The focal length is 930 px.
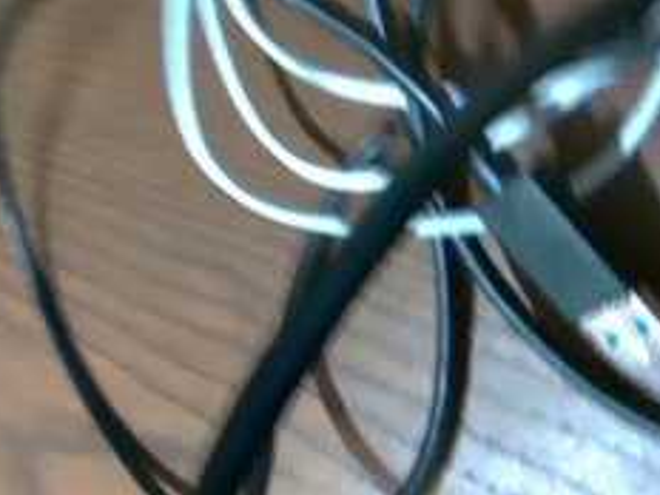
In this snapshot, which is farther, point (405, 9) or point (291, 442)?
point (291, 442)

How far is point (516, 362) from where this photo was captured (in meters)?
0.187

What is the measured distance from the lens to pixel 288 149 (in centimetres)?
21.3

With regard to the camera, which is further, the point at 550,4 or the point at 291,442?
the point at 291,442

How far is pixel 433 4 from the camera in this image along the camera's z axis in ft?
0.633

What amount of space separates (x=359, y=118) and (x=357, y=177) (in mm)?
12

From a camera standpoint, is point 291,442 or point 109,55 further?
point 109,55

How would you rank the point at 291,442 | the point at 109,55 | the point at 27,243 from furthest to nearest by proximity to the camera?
1. the point at 27,243
2. the point at 109,55
3. the point at 291,442

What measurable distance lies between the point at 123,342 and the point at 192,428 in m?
0.031

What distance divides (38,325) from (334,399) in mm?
103

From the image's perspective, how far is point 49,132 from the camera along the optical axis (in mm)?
256

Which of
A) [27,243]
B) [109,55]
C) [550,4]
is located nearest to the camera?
[550,4]

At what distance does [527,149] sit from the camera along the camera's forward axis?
184mm

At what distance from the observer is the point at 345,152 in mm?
205

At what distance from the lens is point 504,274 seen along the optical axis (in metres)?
0.187

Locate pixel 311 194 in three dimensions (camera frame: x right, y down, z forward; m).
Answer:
(-0.005, -0.011, 0.210)

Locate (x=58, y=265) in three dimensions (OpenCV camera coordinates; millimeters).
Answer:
(-78, 5, 258)

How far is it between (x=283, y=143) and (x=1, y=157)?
104mm

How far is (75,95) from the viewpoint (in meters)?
0.250

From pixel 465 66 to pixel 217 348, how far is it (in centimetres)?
8.7

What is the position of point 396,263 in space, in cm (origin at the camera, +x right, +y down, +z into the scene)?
(1.3, 0.4, 19.9)

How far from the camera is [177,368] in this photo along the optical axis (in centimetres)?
23.5

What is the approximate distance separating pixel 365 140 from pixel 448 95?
0.022 m
